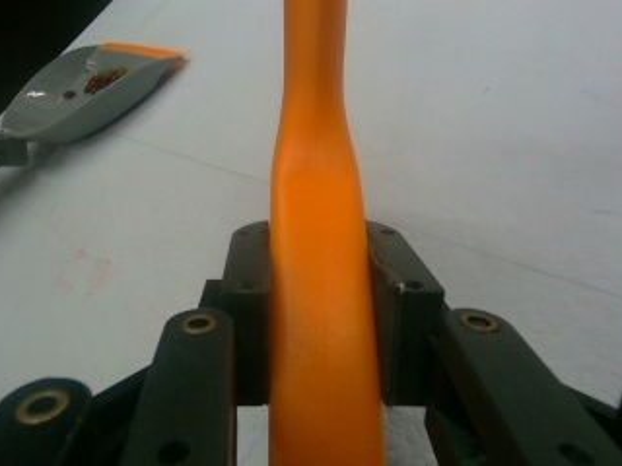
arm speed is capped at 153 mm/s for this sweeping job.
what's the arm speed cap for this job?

153 mm/s

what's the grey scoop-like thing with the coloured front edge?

it's a dustpan.

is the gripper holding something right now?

yes, it's got something clamped between its jaws.

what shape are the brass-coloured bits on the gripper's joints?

they're round, like little rings.

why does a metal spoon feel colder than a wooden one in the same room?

metal conducts heat away from your hand faster than wood does.

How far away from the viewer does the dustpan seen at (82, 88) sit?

The depth is 41.1 centimeters.

